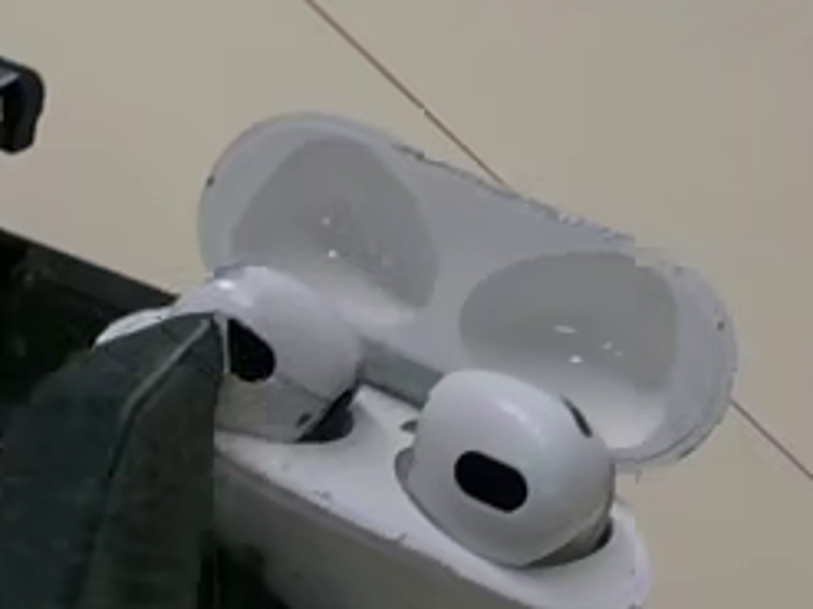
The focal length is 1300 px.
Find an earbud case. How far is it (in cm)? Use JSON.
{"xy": [449, 271], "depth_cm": 11.3}
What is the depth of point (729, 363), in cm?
10.1
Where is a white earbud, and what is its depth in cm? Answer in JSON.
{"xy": [508, 469], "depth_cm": 10.1}
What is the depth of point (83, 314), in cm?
13.1
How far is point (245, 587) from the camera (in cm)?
10.6
